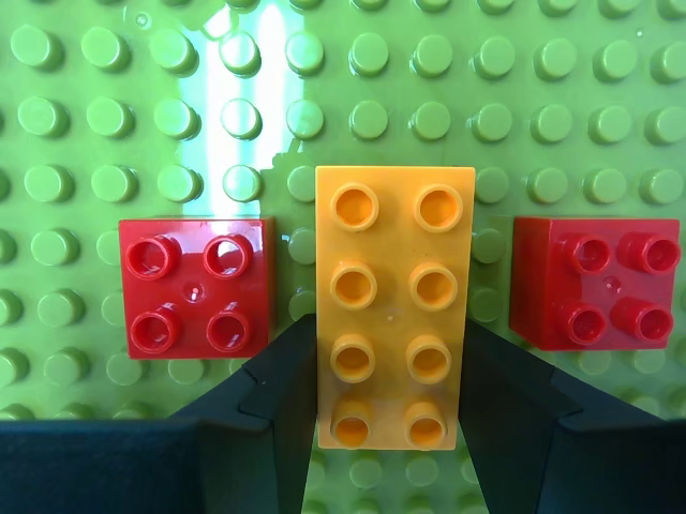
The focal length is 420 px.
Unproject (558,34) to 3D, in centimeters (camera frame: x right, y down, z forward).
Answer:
(5.3, -5.7, 10.7)

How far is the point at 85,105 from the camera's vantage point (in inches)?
4.13

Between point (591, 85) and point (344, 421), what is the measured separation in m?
0.105

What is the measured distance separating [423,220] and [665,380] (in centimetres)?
9.8

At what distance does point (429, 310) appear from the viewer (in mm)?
87

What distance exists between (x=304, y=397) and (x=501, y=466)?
0.037 metres

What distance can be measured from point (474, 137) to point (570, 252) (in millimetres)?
38

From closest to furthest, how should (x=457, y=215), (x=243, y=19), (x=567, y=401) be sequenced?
(x=567, y=401) → (x=457, y=215) → (x=243, y=19)

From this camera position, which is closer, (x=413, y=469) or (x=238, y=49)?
(x=238, y=49)

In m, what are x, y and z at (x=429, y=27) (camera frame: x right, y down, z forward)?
(0.020, -0.058, 0.105)

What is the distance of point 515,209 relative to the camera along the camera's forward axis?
0.372 ft

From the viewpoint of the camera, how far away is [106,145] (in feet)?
0.350

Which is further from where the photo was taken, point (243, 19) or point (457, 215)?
point (243, 19)

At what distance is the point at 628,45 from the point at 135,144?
12.8 cm

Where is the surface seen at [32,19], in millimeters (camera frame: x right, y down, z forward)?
(-77, -57, 102)

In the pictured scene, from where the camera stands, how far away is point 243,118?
0.347 feet

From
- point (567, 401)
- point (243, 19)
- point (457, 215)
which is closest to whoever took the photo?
point (567, 401)

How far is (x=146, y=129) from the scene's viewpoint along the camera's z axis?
0.106 meters

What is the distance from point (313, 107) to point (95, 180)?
5.8 cm

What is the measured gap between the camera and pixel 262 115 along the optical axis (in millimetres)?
107

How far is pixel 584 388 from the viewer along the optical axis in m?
0.067

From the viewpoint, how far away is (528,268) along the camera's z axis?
0.106 m

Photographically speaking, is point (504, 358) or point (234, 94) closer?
point (504, 358)
